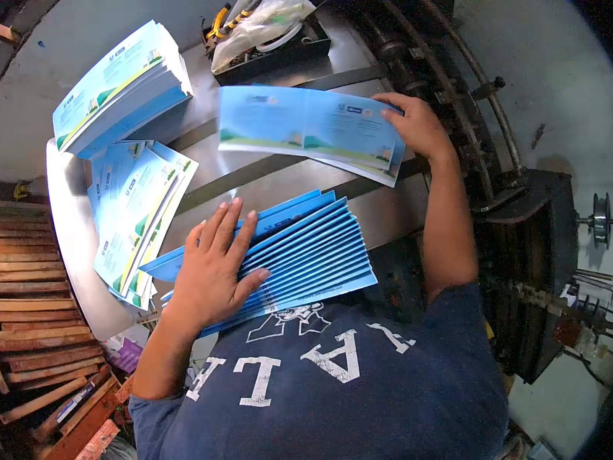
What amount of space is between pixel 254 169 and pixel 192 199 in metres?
0.131

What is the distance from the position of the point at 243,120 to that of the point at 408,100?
10.57 inches

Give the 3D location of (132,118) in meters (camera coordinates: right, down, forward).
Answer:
(-0.352, -0.233, 0.345)

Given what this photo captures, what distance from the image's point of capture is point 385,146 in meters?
0.367

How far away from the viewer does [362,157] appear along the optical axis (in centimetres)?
38.5

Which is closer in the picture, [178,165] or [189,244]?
[189,244]

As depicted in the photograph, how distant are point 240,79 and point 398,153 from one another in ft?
1.036

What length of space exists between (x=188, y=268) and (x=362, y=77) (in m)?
0.464

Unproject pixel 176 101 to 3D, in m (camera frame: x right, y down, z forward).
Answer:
(-0.250, -0.255, 0.361)

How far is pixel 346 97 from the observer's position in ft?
1.079

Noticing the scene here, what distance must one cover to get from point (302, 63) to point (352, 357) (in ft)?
1.591

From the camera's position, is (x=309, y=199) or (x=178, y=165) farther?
(x=178, y=165)

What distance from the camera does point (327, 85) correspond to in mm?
397

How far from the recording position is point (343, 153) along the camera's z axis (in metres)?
0.388

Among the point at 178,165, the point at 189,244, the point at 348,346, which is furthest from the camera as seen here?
the point at 178,165

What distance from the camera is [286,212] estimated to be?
0.310 meters

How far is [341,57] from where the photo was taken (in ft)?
1.264

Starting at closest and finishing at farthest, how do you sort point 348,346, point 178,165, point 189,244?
1. point 348,346
2. point 189,244
3. point 178,165

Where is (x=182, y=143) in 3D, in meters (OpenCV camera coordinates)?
(-0.241, -0.171, 0.395)

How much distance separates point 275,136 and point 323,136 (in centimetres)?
8.2

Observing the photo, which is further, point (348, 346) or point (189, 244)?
point (189, 244)

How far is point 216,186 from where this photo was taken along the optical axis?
0.404m

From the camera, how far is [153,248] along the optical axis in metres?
0.399
